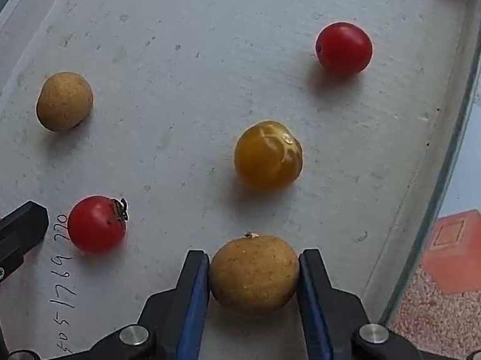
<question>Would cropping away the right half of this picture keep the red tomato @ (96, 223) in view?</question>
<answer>yes</answer>
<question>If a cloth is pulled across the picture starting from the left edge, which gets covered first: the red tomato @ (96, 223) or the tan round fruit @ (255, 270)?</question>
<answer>the red tomato</answer>
